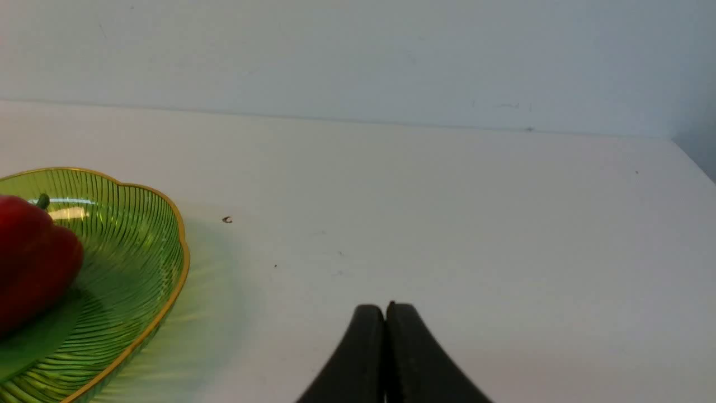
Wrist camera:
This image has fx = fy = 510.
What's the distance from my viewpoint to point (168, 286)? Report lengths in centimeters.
roughly 31.9 centimeters
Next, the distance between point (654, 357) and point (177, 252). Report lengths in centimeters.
roughly 29.9 centimeters
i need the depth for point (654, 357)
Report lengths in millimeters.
roughly 305 millimeters
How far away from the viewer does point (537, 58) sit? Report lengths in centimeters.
roughly 50.5 centimeters
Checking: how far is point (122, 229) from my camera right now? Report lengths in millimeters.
roughly 377 millimeters
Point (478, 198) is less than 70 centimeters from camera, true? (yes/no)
yes
